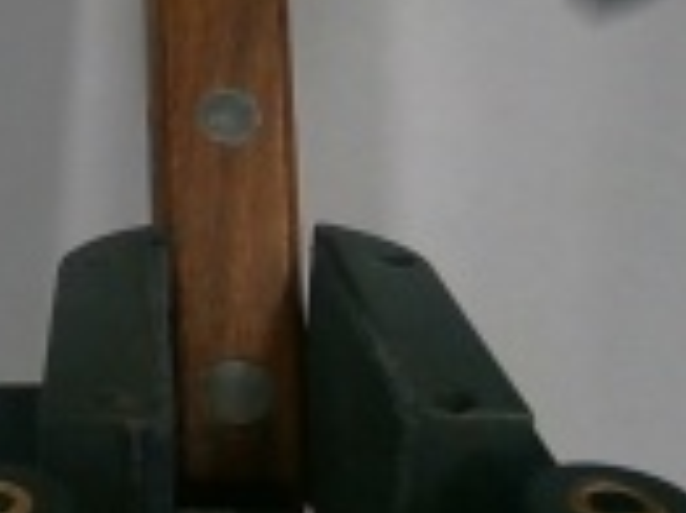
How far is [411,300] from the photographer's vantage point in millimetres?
89

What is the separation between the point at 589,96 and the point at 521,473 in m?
0.140

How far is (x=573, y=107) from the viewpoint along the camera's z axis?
205 millimetres

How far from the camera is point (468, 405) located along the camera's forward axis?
77 mm

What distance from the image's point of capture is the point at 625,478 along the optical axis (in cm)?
7.6

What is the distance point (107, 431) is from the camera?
71 millimetres

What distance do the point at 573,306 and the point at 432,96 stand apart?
4.2 cm

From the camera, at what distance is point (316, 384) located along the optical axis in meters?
0.092

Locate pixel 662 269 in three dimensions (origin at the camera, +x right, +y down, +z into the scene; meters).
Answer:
(0.050, 0.002, 0.197)

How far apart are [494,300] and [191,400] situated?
103mm

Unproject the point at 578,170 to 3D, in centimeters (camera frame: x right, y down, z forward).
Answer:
(3.8, -1.4, 20.1)

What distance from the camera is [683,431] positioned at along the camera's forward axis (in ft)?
0.617

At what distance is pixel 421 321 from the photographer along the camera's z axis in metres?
0.086

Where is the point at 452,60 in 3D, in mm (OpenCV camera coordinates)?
(18, -34, 203)

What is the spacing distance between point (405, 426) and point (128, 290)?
2.5cm

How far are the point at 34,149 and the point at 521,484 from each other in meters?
0.126

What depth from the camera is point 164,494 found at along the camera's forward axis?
2.88 inches
